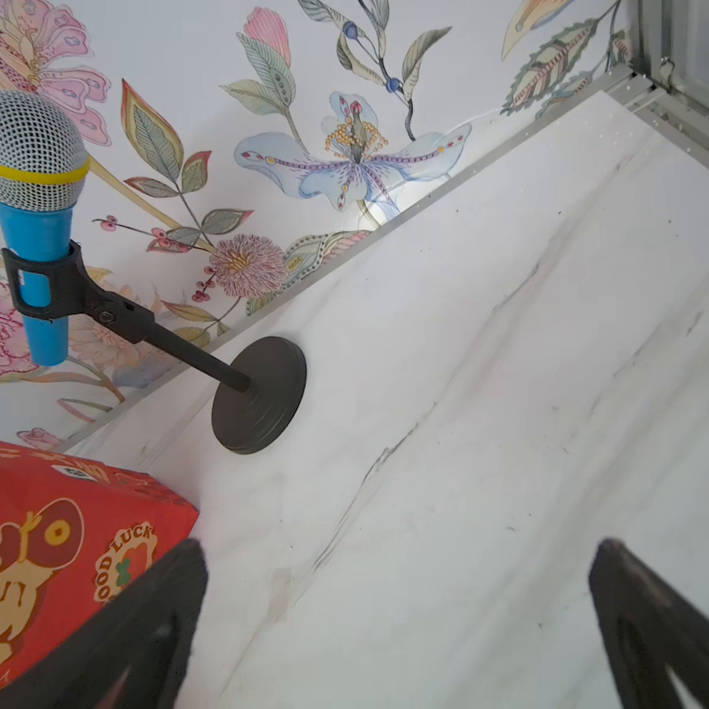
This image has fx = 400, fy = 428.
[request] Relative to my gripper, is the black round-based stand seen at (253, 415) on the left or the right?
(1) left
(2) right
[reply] 1
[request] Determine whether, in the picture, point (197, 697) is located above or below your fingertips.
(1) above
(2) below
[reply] 2
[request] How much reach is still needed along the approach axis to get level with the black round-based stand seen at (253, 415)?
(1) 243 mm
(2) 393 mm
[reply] 1
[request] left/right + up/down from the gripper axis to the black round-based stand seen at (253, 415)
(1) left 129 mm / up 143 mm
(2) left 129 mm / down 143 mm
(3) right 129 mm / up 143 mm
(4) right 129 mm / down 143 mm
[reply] 2
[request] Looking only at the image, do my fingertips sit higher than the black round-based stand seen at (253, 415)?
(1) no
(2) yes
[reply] 1
